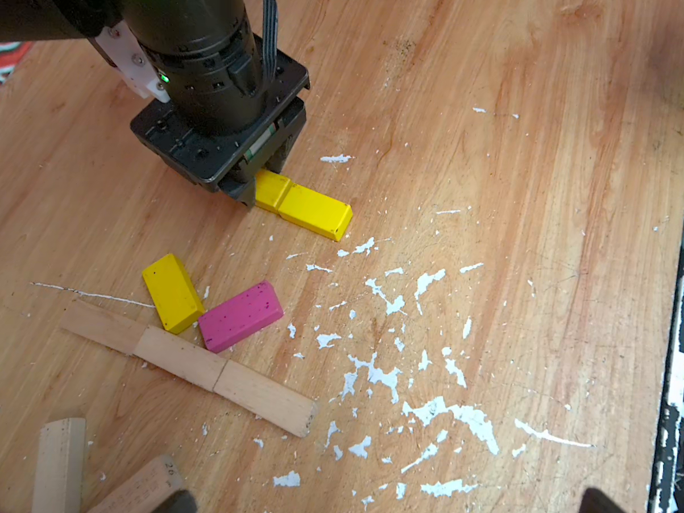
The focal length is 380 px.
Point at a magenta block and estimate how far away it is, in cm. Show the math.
Pixel: (248, 311)
Endpoints: (203, 337), (276, 296)
Apparent size = sqrt((276 - 203)^2 + (337 - 296)^2) = 84 px
Actual size: about 6.3 cm
Distance from the camera = focal length * actual size / apparent size = 380 * 6.3 / 84 = 28.5 cm
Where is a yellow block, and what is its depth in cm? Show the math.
Pixel: (180, 307)
Endpoints: (154, 303), (192, 284)
Apparent size = sqrt((192 - 154)^2 + (303 - 284)^2) = 42 px
Actual size: about 3.4 cm
Distance from the camera = focal length * actual size / apparent size = 380 * 3.4 / 42 = 30.8 cm
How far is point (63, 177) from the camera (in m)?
0.382
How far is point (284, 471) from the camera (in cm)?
27.3
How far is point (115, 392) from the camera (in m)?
0.304
